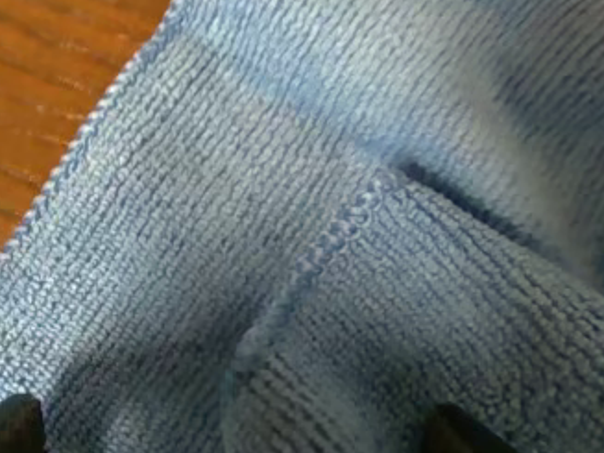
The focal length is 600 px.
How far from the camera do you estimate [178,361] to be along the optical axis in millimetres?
103

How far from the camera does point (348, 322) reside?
0.099m

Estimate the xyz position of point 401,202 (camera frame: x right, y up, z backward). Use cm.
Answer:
(1.6, 0.4, -10.4)

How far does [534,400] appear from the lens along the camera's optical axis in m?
0.095

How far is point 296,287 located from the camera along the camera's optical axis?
102 mm

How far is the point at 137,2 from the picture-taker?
116 mm

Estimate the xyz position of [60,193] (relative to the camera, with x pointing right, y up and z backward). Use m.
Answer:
(-0.045, 0.006, -0.107)

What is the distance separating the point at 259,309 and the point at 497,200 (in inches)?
1.76

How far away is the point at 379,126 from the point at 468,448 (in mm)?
56

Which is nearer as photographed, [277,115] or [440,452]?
[440,452]

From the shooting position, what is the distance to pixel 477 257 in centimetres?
10.0

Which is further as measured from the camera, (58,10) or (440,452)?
(58,10)

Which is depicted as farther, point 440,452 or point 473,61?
point 473,61

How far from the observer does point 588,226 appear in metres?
0.109

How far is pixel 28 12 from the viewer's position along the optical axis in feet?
0.372

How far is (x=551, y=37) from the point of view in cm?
11.1

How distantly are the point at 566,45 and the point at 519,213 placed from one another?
3.1 centimetres

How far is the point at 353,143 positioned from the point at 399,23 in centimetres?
2.4

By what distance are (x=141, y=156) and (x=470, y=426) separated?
2.77 inches

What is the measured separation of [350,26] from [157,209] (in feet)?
0.159

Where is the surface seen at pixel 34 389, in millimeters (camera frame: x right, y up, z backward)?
(-47, -29, -100)
